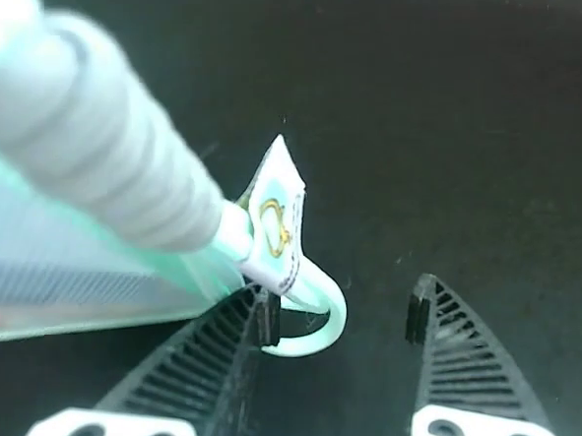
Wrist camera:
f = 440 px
How far from the camera would you say the surface at (374, 378) is in centimetres? 16.8
How far into the scene is the surface at (501, 434), counting from the camera in centimetres? 7.2
Which has the larger distance to the camera, the surface at (411, 17) or the surface at (536, 286)? surface at (411, 17)
Depth comparison between the surface at (326, 185) and the surface at (354, 359): which is farther? surface at (326, 185)
How far from the camera would you say the surface at (541, 195) is in centimetres? 21.1
